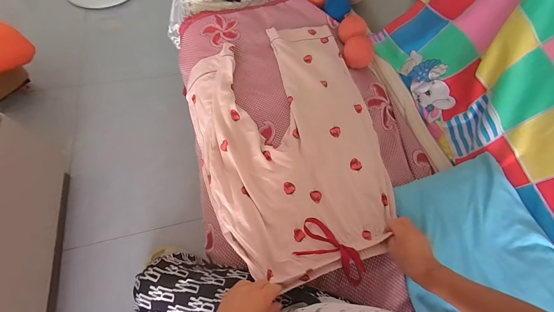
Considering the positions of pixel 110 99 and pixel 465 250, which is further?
pixel 110 99

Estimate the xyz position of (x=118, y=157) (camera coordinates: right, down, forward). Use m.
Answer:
(-0.704, 0.006, 1.108)

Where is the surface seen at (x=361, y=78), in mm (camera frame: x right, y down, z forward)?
(266, -245, 788)

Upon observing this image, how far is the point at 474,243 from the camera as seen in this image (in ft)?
1.620

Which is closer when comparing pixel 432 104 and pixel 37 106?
pixel 432 104

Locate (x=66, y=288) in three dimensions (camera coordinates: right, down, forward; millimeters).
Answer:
(-729, 458, 864)

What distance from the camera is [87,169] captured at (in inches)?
41.73

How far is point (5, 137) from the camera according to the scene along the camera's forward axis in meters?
0.700

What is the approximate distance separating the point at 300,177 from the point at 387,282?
294 millimetres

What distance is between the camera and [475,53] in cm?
64.8

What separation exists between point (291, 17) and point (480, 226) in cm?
79.6

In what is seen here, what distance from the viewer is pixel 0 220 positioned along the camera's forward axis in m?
0.641

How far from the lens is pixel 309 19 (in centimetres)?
84.6

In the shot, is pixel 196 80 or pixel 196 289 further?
pixel 196 80

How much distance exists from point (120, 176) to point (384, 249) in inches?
42.46

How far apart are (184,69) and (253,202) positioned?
1.869 feet

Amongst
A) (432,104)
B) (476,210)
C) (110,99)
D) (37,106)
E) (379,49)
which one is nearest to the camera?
(476,210)

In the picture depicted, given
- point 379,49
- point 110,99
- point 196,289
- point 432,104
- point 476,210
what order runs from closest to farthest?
point 196,289 < point 476,210 < point 432,104 < point 379,49 < point 110,99

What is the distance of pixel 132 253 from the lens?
988 millimetres

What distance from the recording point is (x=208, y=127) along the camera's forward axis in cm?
68.3

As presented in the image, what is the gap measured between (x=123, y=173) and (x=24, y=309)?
1.793ft

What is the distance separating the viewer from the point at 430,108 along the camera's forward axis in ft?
2.324

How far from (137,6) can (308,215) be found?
1.893m
